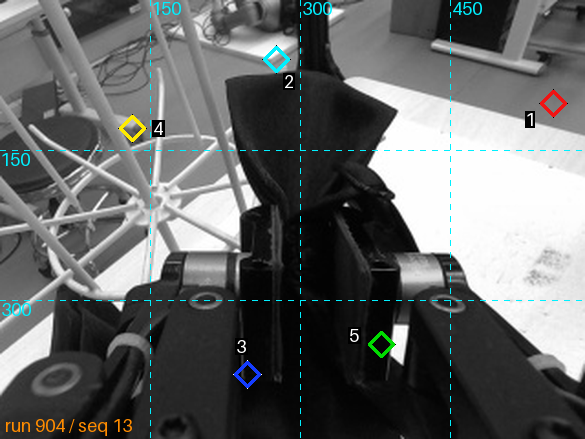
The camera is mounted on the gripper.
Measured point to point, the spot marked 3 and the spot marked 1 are 191.1 centimetres apart.
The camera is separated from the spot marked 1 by 161.6 centimetres.
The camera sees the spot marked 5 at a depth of 8.0 centimetres.
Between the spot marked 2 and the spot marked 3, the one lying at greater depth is the spot marked 2.
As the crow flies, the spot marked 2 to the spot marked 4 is 84.9 centimetres.
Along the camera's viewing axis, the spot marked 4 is 165.5 centimetres out.
